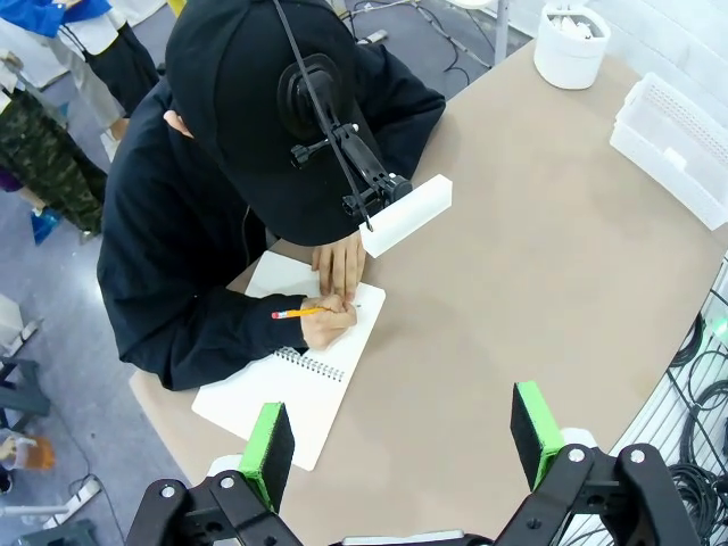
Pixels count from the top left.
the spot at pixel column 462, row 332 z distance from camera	0.57 metres.
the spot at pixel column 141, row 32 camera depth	2.66 metres.
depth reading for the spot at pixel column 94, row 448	1.43 metres.
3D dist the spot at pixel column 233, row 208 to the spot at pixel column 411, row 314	0.31 metres.
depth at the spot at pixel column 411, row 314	0.59 metres.
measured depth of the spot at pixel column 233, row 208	0.59 metres.
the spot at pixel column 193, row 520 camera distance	0.09 metres.
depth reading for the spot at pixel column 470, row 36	2.04 metres.
